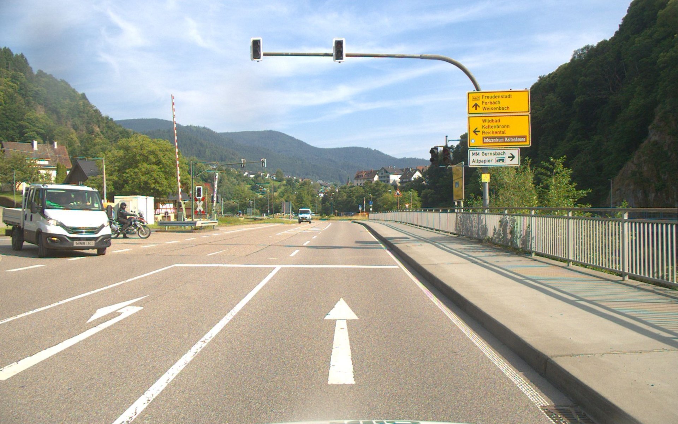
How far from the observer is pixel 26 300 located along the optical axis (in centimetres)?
963

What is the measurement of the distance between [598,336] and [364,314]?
337cm

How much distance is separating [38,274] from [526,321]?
1160cm

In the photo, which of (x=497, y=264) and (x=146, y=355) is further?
(x=497, y=264)

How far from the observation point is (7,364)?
224 inches

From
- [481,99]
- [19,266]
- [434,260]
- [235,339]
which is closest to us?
[235,339]

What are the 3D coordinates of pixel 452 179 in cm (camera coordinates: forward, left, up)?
(2553, -483, 123)

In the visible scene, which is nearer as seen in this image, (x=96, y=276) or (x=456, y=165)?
(x=96, y=276)

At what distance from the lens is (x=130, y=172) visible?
7960 cm

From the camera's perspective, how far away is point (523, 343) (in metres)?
6.09

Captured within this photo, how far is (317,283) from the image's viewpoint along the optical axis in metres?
12.0

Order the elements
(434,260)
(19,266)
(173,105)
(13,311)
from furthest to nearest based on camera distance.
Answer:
(173,105) → (19,266) → (434,260) → (13,311)

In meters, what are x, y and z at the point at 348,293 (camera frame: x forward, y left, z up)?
(10.53, -0.08, -1.50)

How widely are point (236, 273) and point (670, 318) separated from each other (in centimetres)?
949

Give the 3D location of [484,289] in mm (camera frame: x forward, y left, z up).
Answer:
(9675, -2369, -1302)

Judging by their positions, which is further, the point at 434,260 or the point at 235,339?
the point at 434,260

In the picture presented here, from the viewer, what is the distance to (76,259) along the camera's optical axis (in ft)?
57.4

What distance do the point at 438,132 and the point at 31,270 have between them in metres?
13.5

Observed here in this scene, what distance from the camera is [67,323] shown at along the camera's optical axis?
7.76 metres

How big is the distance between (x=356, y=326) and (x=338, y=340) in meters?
0.84

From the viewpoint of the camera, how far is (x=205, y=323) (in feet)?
25.5

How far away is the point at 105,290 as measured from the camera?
10.9 meters

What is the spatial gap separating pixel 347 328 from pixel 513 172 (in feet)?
53.1
